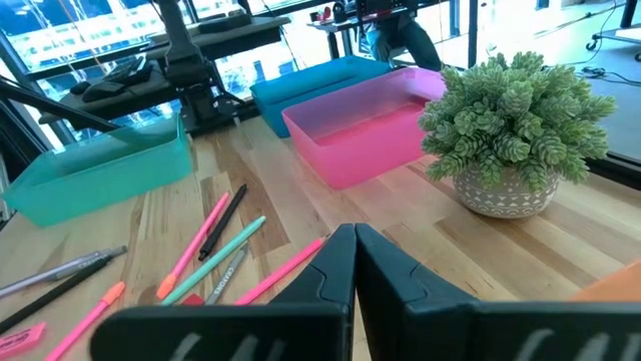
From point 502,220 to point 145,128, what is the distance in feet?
2.128

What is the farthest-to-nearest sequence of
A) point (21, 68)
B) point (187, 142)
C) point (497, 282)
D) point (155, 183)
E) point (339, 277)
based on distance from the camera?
1. point (21, 68)
2. point (187, 142)
3. point (155, 183)
4. point (497, 282)
5. point (339, 277)

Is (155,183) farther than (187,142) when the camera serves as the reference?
No

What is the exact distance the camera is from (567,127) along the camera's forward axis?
0.810 feet

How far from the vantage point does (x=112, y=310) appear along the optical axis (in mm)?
320

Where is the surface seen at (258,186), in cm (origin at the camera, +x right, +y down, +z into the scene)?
(-9.9, 0.8, 47.3)

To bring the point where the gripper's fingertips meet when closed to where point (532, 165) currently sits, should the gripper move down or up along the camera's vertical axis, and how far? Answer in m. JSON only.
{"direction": "up", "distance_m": 0.030}

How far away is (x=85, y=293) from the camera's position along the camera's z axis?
0.349m

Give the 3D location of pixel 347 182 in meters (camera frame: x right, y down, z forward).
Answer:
(0.026, 0.002, 0.420)

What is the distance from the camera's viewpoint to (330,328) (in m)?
0.035

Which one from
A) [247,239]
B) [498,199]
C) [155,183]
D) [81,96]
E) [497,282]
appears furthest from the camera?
[81,96]

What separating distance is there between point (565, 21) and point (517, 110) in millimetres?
4630

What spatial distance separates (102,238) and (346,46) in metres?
2.853

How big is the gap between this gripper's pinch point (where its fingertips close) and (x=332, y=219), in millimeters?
267

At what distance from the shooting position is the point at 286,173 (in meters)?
0.486

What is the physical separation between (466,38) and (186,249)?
411.5 cm

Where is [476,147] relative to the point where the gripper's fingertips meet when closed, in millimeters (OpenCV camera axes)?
(112, -45, 156)

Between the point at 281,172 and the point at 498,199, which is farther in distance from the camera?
the point at 281,172

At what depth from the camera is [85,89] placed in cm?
100.0

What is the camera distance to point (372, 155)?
0.413 metres

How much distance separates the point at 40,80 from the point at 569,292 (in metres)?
3.668

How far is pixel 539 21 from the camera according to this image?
12.040 ft

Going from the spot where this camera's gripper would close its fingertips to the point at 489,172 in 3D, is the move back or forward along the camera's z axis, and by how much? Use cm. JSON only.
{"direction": "forward", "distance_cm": 15.4}

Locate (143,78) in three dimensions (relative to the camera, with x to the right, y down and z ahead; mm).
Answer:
(-563, -313, 989)

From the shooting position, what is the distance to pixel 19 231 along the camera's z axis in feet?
1.638

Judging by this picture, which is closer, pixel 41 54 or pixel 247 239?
pixel 247 239

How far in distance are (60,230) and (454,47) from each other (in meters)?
3.932
